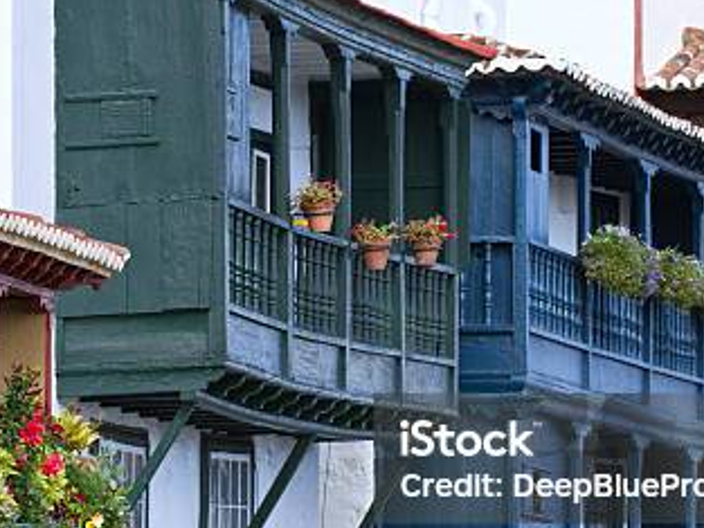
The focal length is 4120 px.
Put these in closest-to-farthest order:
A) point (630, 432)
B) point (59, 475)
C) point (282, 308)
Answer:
point (59, 475) → point (282, 308) → point (630, 432)

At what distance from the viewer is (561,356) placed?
106ft

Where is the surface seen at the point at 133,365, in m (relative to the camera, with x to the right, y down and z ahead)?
(-1.37, 0.64, 25.84)

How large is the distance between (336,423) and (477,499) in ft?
11.1

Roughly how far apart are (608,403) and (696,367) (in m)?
2.05

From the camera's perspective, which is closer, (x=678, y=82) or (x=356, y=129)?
(x=356, y=129)

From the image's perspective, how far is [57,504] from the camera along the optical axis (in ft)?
74.9

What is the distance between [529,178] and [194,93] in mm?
6702

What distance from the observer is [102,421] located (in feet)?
86.2

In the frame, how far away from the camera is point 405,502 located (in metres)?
31.6

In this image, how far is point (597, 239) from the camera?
33063mm

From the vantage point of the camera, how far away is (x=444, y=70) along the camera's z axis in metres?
30.3

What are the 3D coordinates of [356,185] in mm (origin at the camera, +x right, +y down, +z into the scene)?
(33, -587, 30705)

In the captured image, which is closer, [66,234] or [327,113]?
[66,234]

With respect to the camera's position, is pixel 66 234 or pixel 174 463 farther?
pixel 174 463

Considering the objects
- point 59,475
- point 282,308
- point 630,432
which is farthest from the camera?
point 630,432

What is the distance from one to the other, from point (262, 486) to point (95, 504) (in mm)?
6310

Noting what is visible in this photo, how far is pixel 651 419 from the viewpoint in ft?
114

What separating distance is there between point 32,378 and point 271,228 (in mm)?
4088

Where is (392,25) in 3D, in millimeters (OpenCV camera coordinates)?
(285, -1679, 29035)

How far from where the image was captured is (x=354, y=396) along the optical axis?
1113 inches

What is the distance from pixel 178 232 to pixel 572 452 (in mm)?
8596

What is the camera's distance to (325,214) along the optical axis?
2796 centimetres
